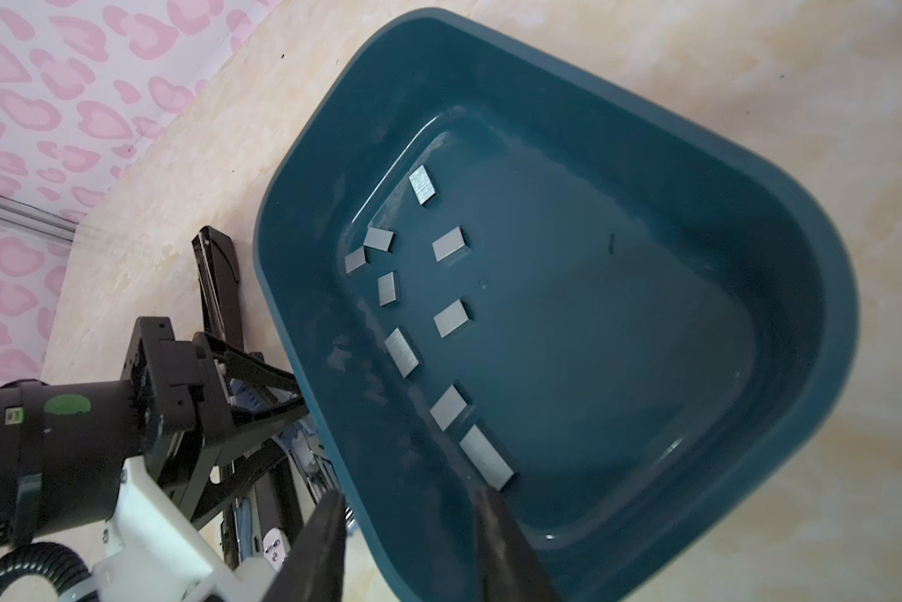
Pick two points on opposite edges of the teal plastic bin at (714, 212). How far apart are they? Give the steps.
Physical span ≈ 24.3 cm
Edge pixels: (334, 84), (714, 524)
Apparent span = √((714 − 334)² + (524 − 84)²) = 581 px
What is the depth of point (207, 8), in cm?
51.9
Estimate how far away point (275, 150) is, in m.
0.400
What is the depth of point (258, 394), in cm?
24.0
